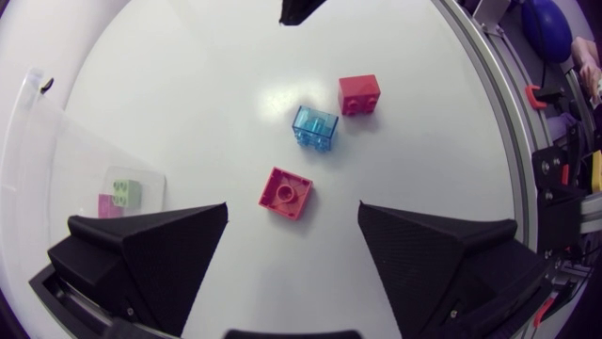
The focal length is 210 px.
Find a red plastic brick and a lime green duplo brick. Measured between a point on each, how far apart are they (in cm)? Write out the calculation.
Red plastic brick: at (285, 194), depth ~ 16.2 cm
Lime green duplo brick: at (126, 187), depth ~ 14.1 cm
Gap across the image ~ 13.7 cm
Depth gap = 16.2 - 14.1 = 2.1 cm
Total distance = sqrt(gap across the image**2 + depth gap**2) = sqrt(13.7**2 + 2.1**2) = 13.9 cm
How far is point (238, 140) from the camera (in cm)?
19.8
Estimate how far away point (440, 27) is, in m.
0.20
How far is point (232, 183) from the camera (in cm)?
18.8
